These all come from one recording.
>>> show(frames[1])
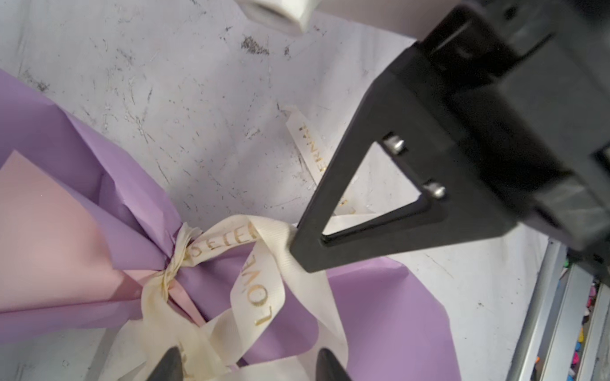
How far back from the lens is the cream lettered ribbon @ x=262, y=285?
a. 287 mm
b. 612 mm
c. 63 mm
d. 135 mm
d
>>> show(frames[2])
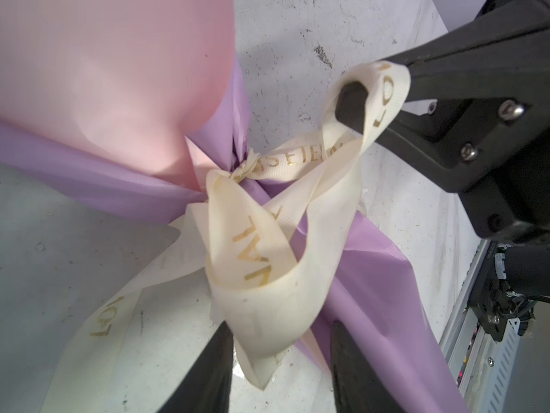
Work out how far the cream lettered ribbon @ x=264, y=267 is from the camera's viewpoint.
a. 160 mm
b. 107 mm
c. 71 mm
c
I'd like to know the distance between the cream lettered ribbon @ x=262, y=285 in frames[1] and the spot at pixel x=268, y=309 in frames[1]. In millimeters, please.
10 mm
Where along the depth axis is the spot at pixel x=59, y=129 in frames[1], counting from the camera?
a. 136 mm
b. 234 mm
a
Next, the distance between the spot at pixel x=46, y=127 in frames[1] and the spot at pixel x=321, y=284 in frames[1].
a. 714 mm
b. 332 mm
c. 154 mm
c
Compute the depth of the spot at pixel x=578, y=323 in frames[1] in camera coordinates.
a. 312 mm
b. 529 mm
a
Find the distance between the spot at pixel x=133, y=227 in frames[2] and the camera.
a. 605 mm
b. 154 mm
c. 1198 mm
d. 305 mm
b
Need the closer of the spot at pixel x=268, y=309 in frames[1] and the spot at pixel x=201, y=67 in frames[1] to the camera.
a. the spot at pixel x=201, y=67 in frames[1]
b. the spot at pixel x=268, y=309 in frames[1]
b
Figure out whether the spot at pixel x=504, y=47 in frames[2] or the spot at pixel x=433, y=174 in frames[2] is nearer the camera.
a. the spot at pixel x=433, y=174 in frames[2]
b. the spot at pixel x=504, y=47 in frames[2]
b
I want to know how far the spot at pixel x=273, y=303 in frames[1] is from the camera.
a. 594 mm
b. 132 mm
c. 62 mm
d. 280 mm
b
